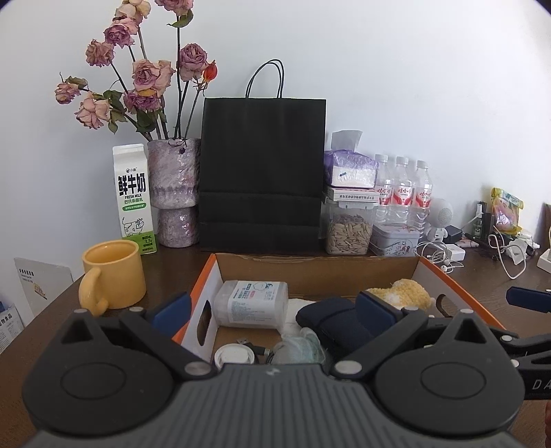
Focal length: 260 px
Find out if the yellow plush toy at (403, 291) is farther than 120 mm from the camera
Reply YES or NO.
YES

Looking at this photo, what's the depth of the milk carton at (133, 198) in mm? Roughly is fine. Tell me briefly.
459 mm from the camera.

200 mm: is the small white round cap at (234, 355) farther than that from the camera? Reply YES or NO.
YES

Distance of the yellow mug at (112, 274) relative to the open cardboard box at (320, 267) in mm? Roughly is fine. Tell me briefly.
About 295 mm apart.

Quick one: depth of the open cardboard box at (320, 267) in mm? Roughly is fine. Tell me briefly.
Looks like 364 mm.

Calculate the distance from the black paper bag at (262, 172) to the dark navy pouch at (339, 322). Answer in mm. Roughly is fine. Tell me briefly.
Approximately 353 mm.

